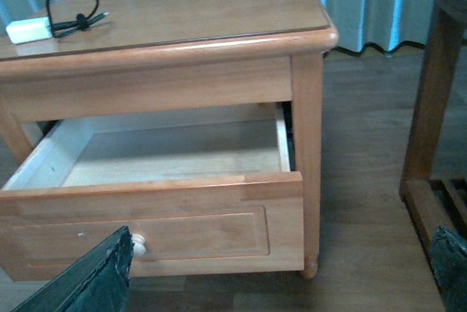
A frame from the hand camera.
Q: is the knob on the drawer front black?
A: No, the knob is white.
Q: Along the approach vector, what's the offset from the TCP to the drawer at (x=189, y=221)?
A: Approx. 22.2 cm
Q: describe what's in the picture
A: A light wooden cabinet stands on a dark wood floor with its empty drawer pulled open, while dark gripper fingers show at the bottom corners of the view.
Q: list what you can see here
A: A wooden cabinet with a drawer, a white device with a black cable, a wooden furniture leg, curtains, a wood floor and dark gripper fingers.
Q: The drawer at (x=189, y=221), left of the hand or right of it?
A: Left
